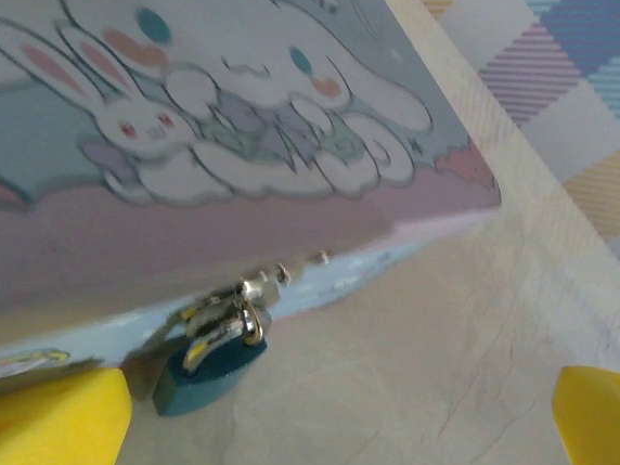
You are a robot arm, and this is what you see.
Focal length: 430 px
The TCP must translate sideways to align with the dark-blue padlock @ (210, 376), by three centimetres to the left.
